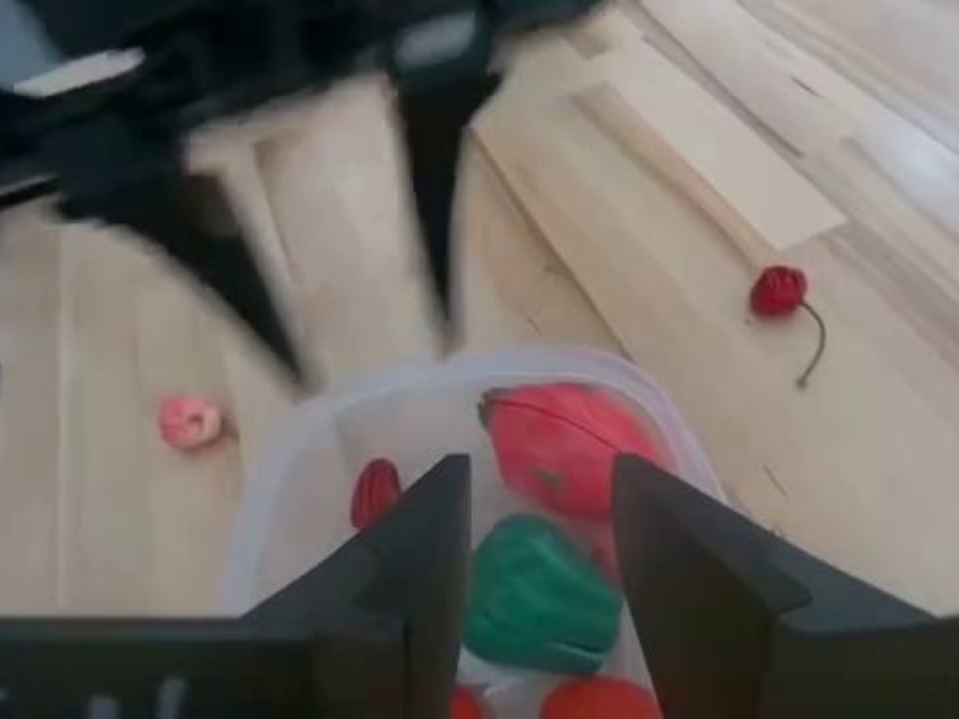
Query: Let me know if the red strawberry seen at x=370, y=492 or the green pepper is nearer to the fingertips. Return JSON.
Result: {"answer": "green pepper"}
